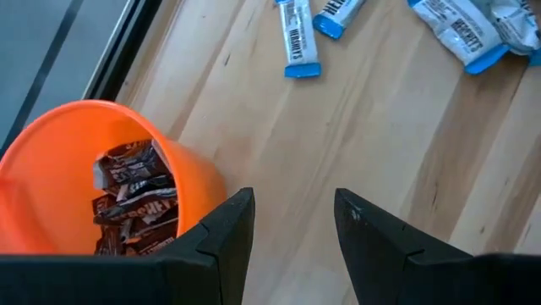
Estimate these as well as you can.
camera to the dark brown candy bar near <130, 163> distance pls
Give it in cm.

20.3 centimeters

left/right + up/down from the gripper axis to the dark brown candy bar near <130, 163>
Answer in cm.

11.6 centimeters to the left, 2.0 centimeters down

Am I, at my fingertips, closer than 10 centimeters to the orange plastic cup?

no

